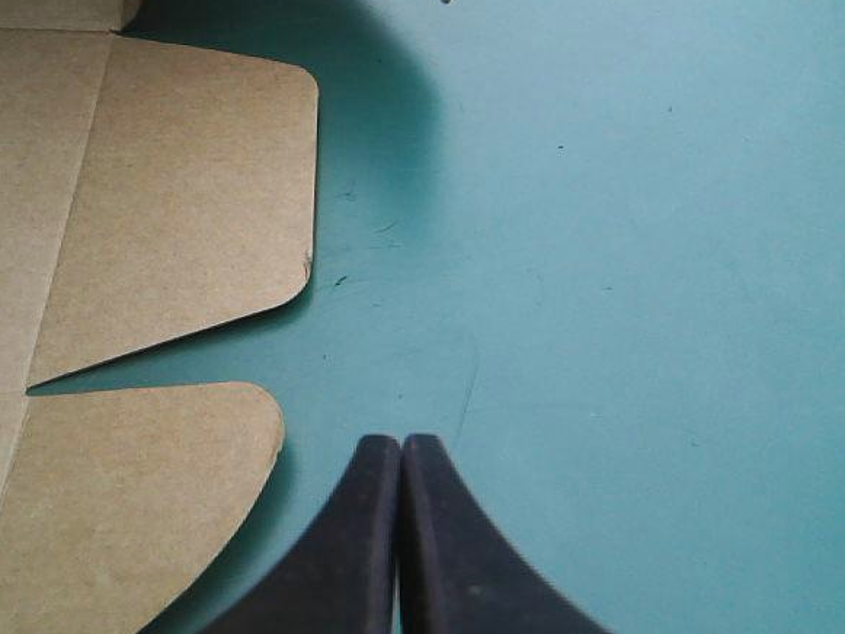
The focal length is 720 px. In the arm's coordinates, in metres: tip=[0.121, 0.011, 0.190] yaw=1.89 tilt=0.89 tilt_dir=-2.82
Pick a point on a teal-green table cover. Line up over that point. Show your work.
Teal-green table cover: pixel (626, 274)
Spot straight below the gripper: (393, 590)
Error right in the image ≈ 0.089 m
Error up in the image ≈ 0.116 m
Image right, in the arm's axes = (cos(yaw), sin(yaw)) = (cos(1.89), sin(1.89)) = (-0.314, 0.949)
Image up, in the arm's axes = (-sin(yaw), cos(yaw)) = (-0.949, -0.314)
Move = error right × image right + error up × image up = 0.089 × (-0.314, 0.949) + 0.116 × (-0.949, -0.314) = (-0.138, 0.048) m
Goal = tip + move = (0.121, 0.011) + (-0.138, 0.048) = (-0.017, 0.059) m
Distance to move = √((-0.138)² + 0.048²) = 0.146 m
Lined up before moving (within 0.02 m)? 0.146 ≥ 0.02, so no
